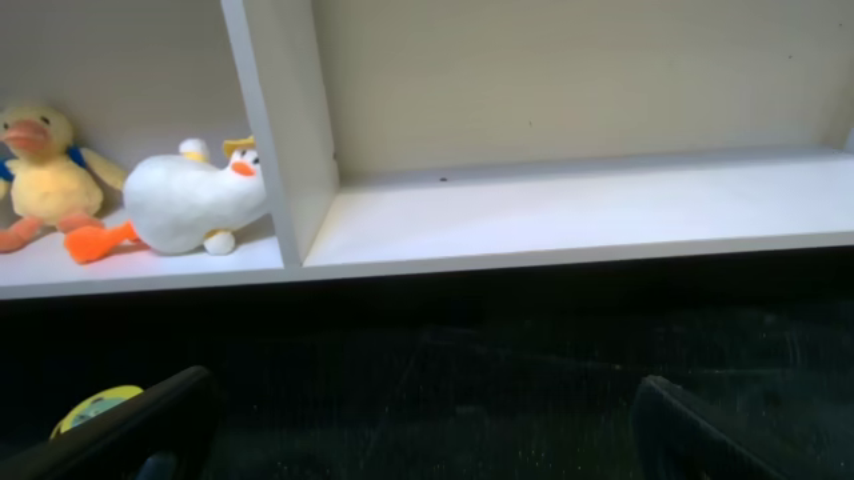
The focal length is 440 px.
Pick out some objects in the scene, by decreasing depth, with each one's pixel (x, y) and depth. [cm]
yellow duck plush toy: [50, 182]; 38.7 cm
white duck plush toy: [182, 203]; 32.4 cm

